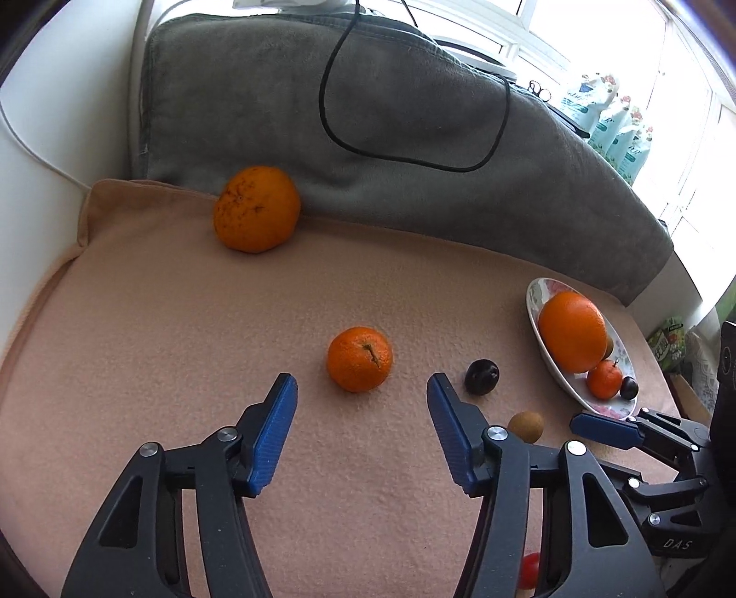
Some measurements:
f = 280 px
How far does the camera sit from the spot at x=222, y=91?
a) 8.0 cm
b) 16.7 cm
b)
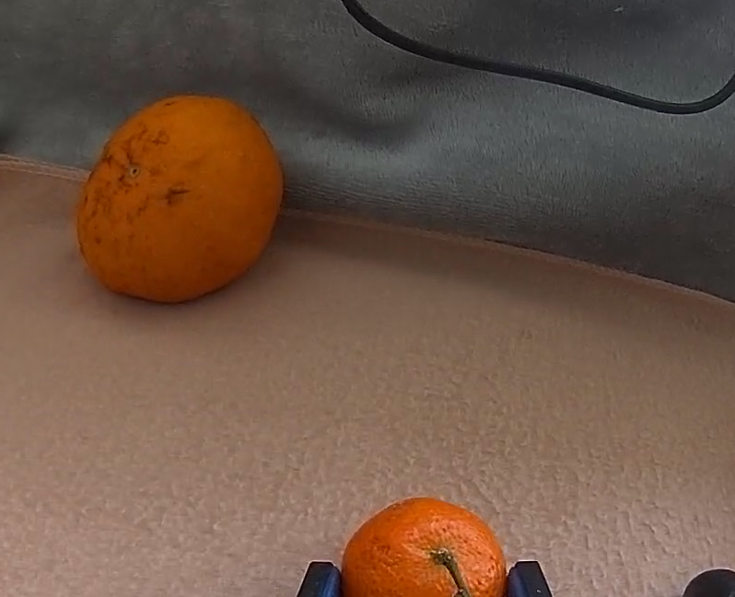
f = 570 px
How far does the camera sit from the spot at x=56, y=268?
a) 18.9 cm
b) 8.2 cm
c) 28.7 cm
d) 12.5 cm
a)
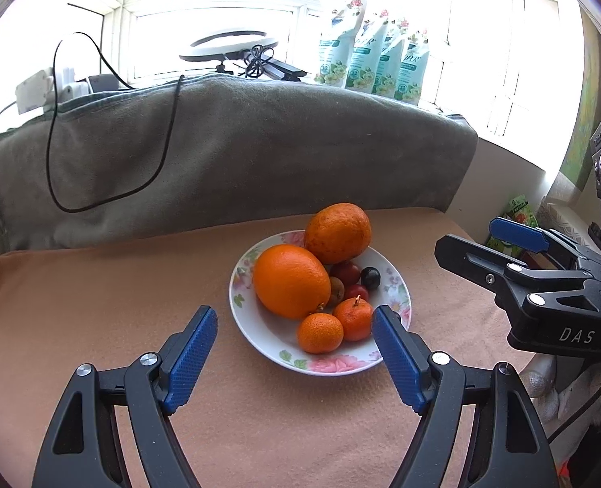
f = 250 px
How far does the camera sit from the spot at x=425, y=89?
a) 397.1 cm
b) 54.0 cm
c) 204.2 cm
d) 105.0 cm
d)
